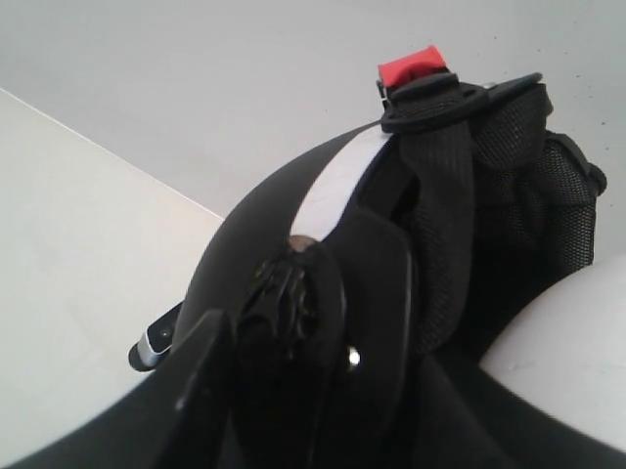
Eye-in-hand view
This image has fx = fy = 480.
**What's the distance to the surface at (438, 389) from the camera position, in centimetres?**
Approx. 8.1 cm

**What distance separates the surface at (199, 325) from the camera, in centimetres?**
Approx. 10.6 cm

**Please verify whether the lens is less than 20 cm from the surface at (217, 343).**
Yes

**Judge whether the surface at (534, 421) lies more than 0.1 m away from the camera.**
No

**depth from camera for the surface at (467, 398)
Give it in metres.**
Approx. 0.077 m

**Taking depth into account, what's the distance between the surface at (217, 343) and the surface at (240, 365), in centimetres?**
Approx. 0.7 cm

